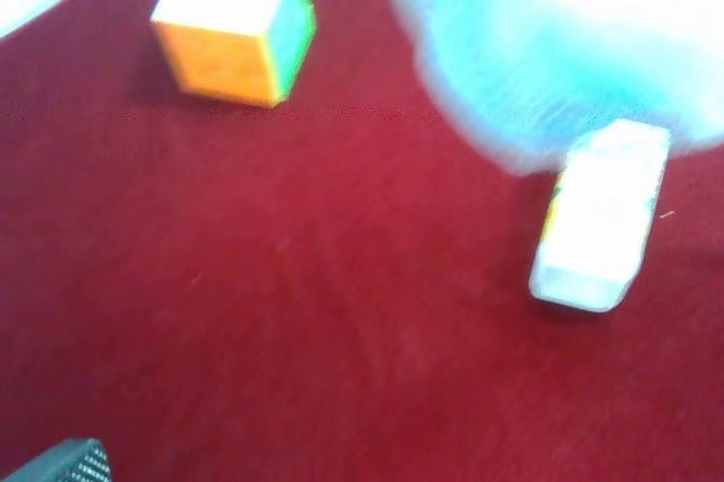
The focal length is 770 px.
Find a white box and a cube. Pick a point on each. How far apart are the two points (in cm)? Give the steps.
White box: at (595, 222), depth ≈ 35.4 cm
Cube: at (234, 44), depth ≈ 40.7 cm
Difference across the image ≈ 20.2 cm
Depth difference = 40.7 − 35.4 = 5.3 cm
Total distance = √(difference across the image² + depth difference²) = √(20.2² + 5.3²) = 20.9 cm
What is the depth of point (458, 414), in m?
0.359
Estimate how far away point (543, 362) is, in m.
0.369
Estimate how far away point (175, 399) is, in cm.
36.4
